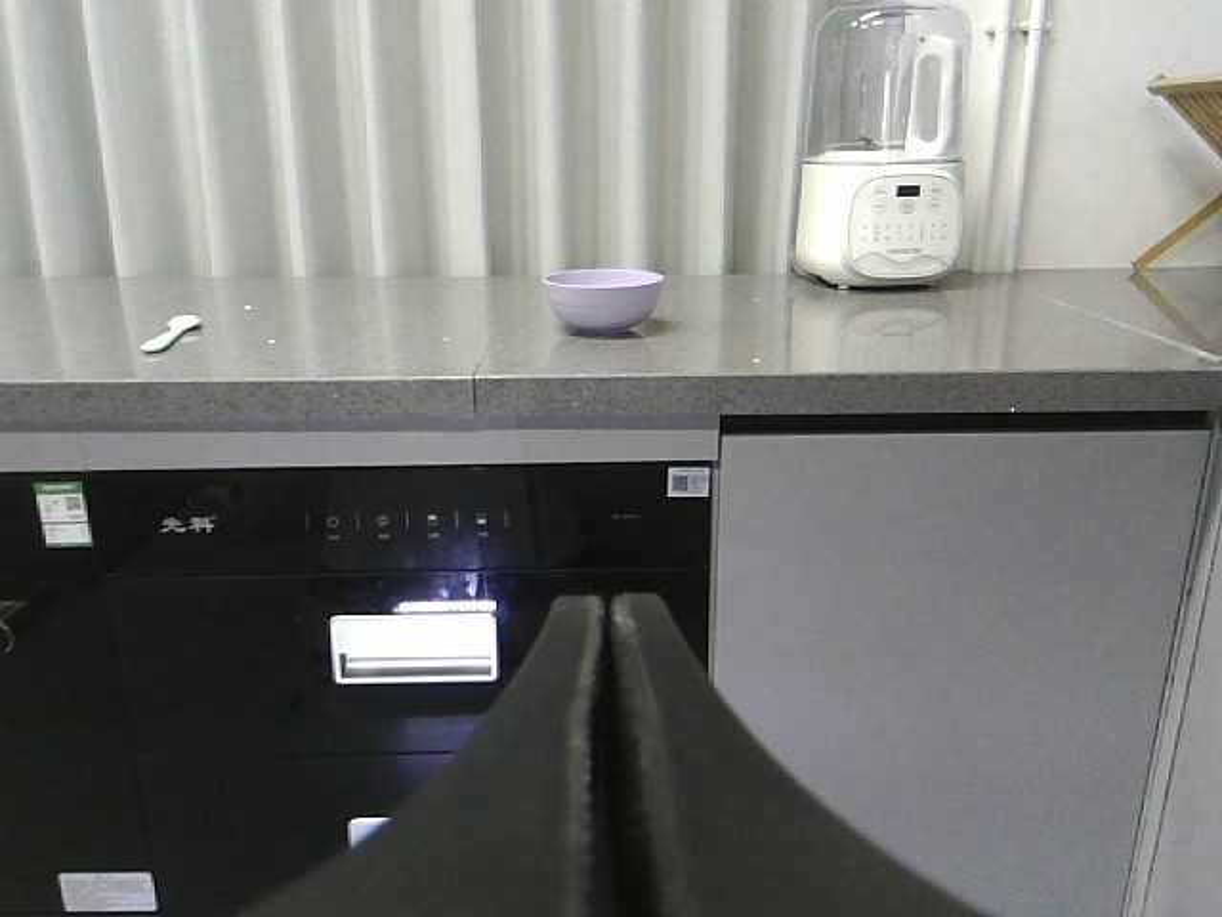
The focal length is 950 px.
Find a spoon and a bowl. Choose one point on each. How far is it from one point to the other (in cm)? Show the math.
Spoon: at (176, 333), depth ≈ 100.5 cm
Bowl: at (600, 300), depth ≈ 96.7 cm
Gap in the image plane ≈ 44.7 cm
Depth gap = 100.5 - 96.7 = 3.8 cm
Straight-line distance = √(gap in the image plane² + depth gap²) = √(44.7² + 3.8²) = 44.9 cm
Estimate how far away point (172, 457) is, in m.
0.874
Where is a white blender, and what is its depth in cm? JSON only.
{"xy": [881, 186], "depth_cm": 120.6}
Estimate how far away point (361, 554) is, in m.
0.909
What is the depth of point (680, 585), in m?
0.924
